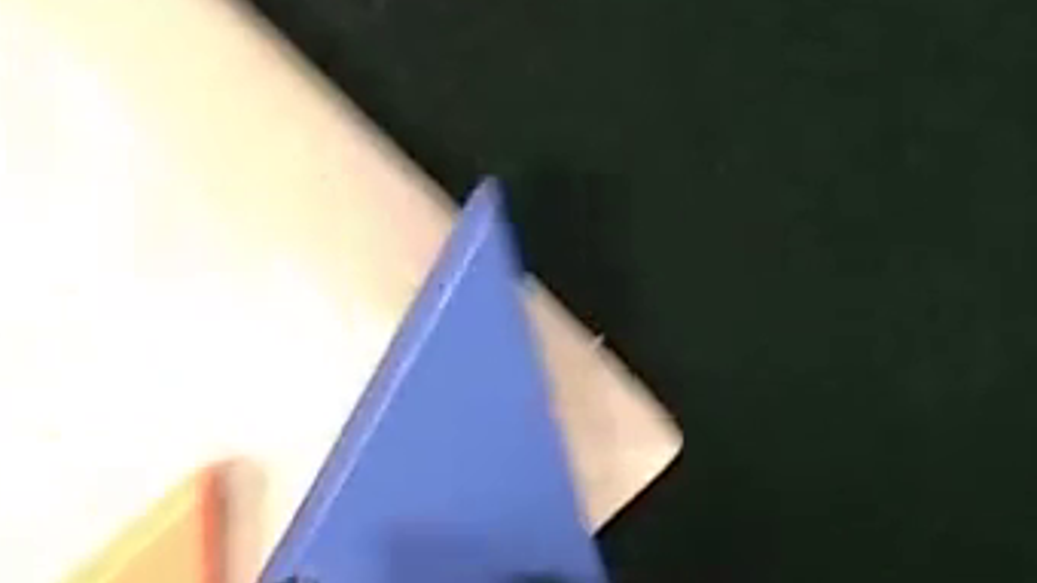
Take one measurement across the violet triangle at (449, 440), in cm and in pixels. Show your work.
Real size ≈ 2.5 cm
Edges: (363, 393), (585, 516)
Apparent size = sqrt((585 - 363)^2 + (516 - 393)^2) = 254 px
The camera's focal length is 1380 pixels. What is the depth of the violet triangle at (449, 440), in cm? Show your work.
Depth = focal length * real size / apparent size = 1380 * 2.5 / 254 = 13.6 cm
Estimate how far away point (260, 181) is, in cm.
13.4
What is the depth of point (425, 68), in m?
0.134
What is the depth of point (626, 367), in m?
0.145
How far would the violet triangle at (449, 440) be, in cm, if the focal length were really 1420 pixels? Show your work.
Depth = focal length * real size / apparent size = 1420 * 2.5 / 254 = 14.0 cm
